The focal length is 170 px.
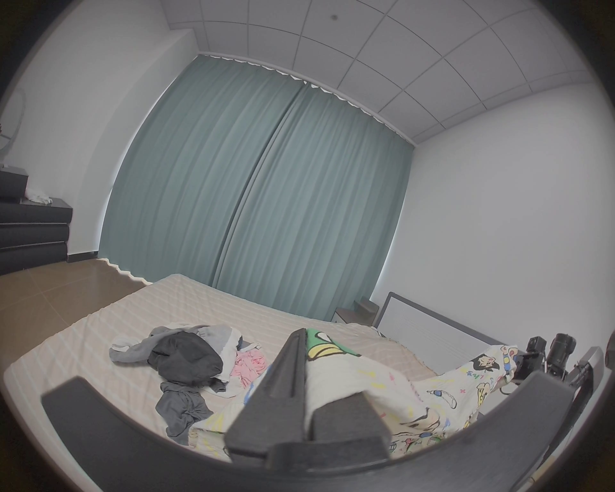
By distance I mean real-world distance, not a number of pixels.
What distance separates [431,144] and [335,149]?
131.8 cm

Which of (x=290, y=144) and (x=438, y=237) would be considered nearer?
(x=438, y=237)

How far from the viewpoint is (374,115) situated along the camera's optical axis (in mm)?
1713

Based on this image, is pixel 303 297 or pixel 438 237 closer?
pixel 438 237

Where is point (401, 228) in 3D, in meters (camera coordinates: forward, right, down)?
(1.802, 1.128, -0.206)

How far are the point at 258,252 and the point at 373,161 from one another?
1.670 m

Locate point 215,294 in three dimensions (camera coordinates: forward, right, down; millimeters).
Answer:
(1123, -690, 371)

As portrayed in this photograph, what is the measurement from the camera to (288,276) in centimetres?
162.7

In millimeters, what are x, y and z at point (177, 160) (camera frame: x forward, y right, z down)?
(1298, -1302, -858)

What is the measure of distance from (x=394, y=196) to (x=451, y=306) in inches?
55.35

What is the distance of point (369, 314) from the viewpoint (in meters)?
1.658

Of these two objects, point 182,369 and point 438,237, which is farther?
point 438,237

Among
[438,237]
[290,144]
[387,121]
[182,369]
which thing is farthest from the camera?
[387,121]

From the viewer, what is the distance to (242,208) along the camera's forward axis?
148.3 centimetres

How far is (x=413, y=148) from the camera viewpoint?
193.3cm

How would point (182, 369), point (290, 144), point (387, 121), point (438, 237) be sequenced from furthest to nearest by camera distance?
1. point (387, 121)
2. point (290, 144)
3. point (438, 237)
4. point (182, 369)

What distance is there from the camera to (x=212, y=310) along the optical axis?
915 mm

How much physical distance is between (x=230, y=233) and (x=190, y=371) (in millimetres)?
1292

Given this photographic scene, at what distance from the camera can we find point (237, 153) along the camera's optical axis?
1.428m

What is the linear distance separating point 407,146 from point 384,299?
2.098m

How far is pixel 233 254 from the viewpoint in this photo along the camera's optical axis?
1493 mm

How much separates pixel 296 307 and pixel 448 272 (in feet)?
4.744

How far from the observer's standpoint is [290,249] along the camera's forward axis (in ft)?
5.296
